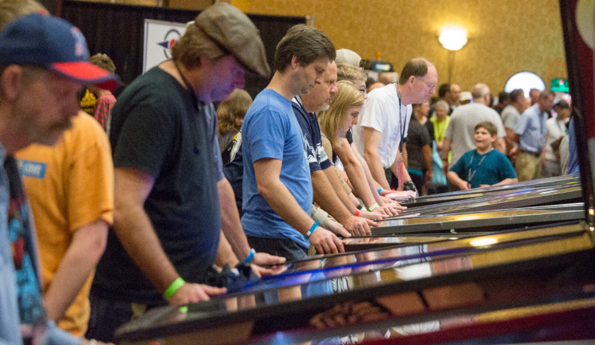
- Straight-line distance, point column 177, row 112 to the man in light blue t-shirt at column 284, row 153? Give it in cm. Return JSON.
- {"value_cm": 102}
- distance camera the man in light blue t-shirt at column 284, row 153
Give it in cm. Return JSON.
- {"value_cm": 423}
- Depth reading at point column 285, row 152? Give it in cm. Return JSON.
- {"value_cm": 423}
